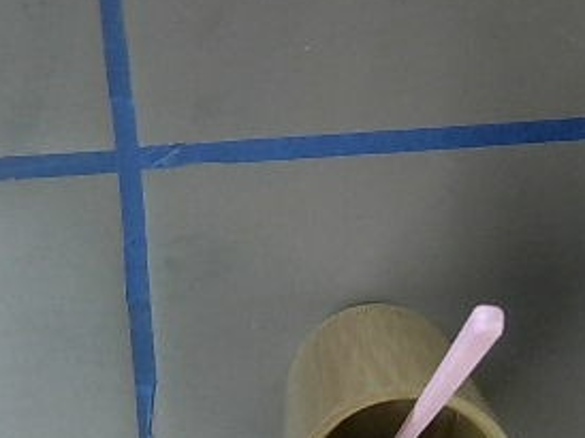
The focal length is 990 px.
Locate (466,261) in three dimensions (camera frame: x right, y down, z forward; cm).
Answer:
(7.9, 1.9, 44.5)

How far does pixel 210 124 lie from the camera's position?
43.7 cm

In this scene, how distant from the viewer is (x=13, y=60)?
1.426 feet

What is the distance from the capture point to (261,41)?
432 millimetres

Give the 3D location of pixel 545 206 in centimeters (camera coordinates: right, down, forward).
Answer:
(11.4, -0.6, 44.1)

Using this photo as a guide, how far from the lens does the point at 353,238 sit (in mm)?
443

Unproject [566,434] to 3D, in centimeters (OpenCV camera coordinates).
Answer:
(12.8, 10.1, 45.5)

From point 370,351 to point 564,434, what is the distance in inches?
5.48

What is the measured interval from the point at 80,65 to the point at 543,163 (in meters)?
0.207

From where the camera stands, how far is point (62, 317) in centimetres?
44.9

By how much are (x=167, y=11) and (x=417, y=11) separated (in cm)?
10.8

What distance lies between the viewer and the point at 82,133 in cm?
43.8

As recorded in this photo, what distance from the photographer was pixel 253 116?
43.7 centimetres

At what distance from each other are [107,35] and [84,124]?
0.131 ft

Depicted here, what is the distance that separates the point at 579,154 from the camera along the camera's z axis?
43.8 centimetres

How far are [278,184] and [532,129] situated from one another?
11.6cm

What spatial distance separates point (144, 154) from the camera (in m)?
0.439

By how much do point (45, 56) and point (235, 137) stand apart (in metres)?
0.088
